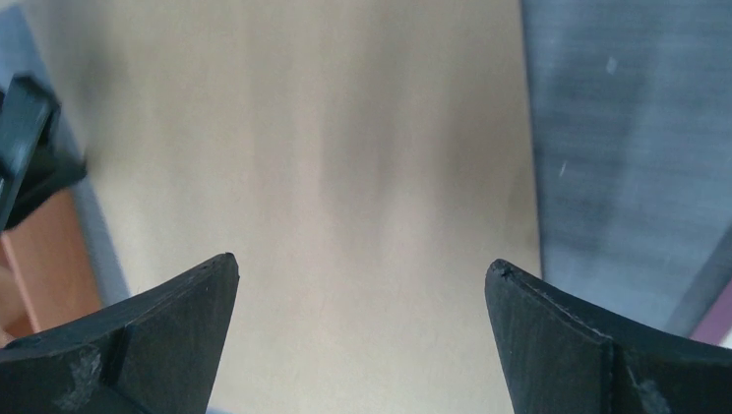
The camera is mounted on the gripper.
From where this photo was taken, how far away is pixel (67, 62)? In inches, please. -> 10.8 inches
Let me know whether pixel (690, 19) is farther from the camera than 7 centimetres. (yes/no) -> yes
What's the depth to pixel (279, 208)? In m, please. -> 0.221 metres
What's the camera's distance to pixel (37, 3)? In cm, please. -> 27.0 centimetres
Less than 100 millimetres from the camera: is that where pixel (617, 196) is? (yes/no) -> no
